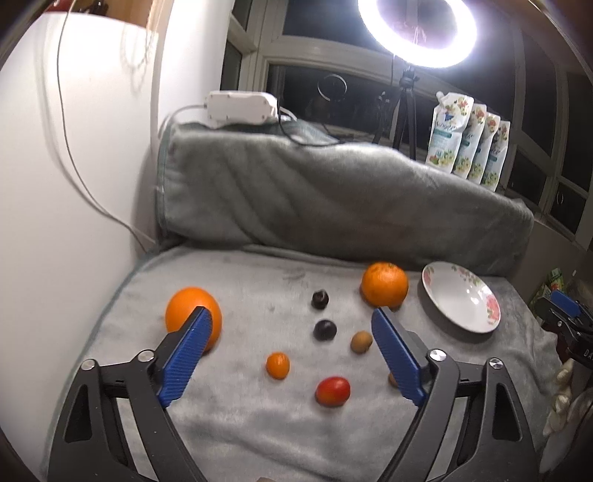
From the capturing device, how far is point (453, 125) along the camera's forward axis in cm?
40.7

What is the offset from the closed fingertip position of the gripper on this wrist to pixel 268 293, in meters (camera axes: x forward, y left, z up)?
(0.182, 0.032, -0.031)

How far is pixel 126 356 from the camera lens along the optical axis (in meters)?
0.187

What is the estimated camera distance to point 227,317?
269mm

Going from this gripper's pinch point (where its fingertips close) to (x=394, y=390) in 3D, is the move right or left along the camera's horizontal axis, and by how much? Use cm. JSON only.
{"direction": "right", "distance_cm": 11.4}

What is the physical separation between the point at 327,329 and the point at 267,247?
7.43 inches

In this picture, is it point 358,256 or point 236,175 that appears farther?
point 358,256

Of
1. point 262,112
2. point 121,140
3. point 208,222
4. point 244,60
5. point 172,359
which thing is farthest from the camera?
point 244,60

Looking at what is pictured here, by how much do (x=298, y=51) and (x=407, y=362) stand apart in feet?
3.728

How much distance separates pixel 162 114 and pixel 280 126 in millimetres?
210

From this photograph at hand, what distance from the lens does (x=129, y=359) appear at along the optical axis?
184 mm

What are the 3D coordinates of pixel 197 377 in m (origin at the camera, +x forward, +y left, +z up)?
(0.192, 0.097, -0.135)

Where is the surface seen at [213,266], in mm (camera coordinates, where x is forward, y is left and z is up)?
(344, 124, -31)

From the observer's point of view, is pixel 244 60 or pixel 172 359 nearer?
pixel 172 359

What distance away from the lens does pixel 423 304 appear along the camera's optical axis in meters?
0.323

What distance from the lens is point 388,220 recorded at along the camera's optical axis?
1.108 feet

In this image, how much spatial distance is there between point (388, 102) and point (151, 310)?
52.2 centimetres

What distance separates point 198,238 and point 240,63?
882 millimetres

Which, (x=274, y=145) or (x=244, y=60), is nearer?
(x=274, y=145)

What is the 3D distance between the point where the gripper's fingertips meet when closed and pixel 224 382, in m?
0.139

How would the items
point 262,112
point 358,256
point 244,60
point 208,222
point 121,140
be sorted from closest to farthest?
point 121,140 → point 262,112 → point 208,222 → point 358,256 → point 244,60

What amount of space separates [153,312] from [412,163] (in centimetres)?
43.9

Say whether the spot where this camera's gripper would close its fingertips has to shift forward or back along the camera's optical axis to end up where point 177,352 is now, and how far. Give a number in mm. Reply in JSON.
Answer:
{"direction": "back", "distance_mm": 58}

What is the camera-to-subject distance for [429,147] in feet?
1.626

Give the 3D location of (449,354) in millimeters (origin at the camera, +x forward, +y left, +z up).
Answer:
(237, -221, -151)

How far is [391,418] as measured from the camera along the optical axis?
16.8cm

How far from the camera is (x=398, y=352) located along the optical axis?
0.077 meters
